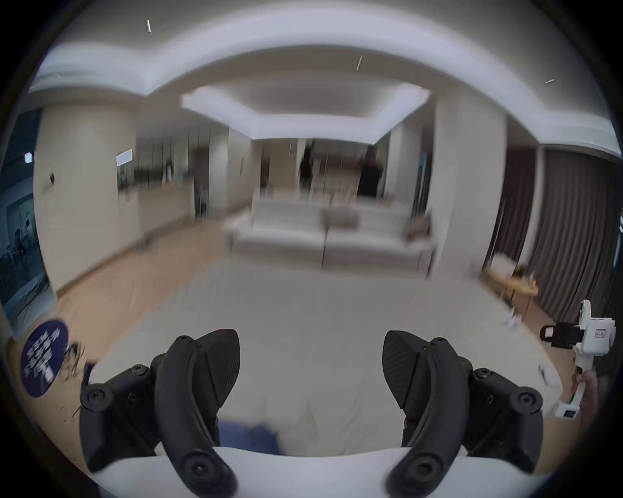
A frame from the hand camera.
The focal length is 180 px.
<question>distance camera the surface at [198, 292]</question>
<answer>0.831 metres</answer>
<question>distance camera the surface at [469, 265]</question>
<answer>1.779 metres</answer>
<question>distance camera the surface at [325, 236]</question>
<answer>2.384 metres</answer>
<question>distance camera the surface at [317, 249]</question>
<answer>2.098 metres</answer>
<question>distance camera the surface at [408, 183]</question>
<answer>3.378 metres</answer>
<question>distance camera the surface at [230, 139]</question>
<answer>4.079 metres</answer>
